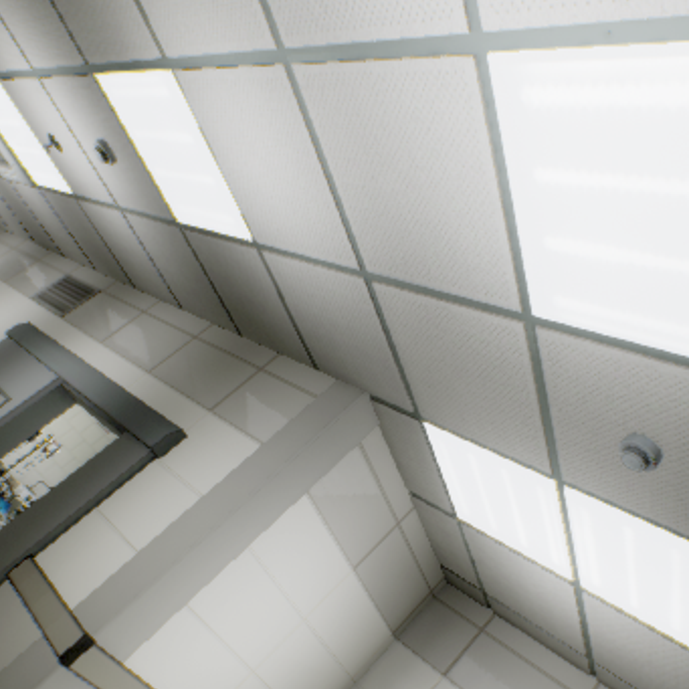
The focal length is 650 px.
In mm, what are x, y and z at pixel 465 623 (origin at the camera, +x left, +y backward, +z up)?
(-1024, -5079, -2361)

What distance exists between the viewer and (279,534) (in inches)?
160

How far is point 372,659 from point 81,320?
14.2 ft

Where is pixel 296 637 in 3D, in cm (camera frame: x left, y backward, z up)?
(35, -439, -212)

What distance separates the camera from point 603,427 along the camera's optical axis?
2.63 metres

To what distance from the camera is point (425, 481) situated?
14.5 ft

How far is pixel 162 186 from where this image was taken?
462 cm

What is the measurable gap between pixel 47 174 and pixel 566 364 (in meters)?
5.55

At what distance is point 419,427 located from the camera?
156 inches

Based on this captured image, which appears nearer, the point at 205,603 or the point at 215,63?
the point at 215,63

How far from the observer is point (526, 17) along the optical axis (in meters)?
1.91

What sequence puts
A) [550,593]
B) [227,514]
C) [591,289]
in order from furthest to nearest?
[550,593], [227,514], [591,289]

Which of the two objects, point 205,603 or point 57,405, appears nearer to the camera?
point 205,603

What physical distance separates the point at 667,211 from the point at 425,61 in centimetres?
92

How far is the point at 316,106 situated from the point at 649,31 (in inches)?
57.2

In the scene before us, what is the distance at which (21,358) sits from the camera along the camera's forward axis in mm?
6336

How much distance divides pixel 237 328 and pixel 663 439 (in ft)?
11.9

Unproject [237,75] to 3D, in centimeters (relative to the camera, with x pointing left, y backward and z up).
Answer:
(46, -316, 114)

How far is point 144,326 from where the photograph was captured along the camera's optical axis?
617 centimetres

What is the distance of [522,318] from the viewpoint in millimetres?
2651

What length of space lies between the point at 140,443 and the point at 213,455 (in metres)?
0.61

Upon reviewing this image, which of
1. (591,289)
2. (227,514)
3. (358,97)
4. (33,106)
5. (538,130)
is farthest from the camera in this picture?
(33,106)

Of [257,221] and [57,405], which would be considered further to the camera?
[57,405]
